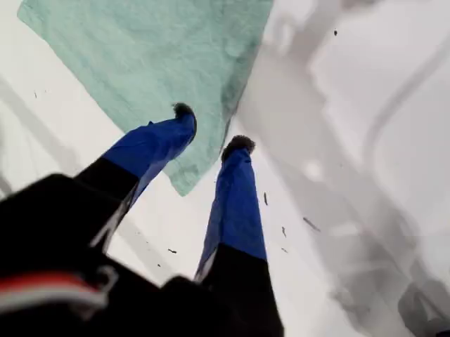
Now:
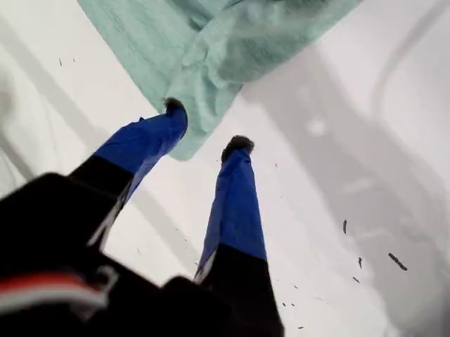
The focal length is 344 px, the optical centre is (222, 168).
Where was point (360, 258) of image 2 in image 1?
[283, 228]
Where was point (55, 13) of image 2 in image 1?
[33, 54]
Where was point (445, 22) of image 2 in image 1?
[296, 12]
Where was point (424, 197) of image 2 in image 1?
[316, 159]
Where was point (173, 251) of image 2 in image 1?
[137, 256]
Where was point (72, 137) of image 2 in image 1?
[49, 160]
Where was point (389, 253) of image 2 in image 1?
[303, 218]
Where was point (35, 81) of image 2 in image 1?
[19, 114]
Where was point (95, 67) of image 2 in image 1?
[64, 94]
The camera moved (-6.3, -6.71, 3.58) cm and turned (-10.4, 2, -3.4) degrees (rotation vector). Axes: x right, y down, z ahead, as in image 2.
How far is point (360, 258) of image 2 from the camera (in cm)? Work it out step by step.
Same point in image 1: (283, 228)
Lens distortion: small
Without the rotation = (283, 228) rotated by (10.4, -2, 3.4) degrees = (268, 168)
Shift in x = 268 − 360 = -92 px
Pixels from centre = 268 − 222 = 46 px
Depth = (focal length × move right − pixels from centre × move ahead) / shift = (344 × (-6.3) − 46 × 3.58) / (-92) = (-2167.2 − 164.68) / (-92) = -2331.88 / (-92) = 25.3 cm
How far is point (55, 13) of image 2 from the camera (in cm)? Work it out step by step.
Same point in image 1: (33, 54)
Lens distortion: small
Without the rotation = (33, 54) rotated by (10.4, -2, 3.4) degrees = (10, -37)
Shift in y = -37 − 13 = -50 px
Pixels from centre = -37 − 168 = -205 px
Depth = (focal length × move down − pixels from centre × move ahead) / shift = (344 × (-6.71) − (-205) × 3.58) / (-50) = (-2308.24 − (-733.9)) / (-50) = -1574.34 / (-50) = 31.5 cm
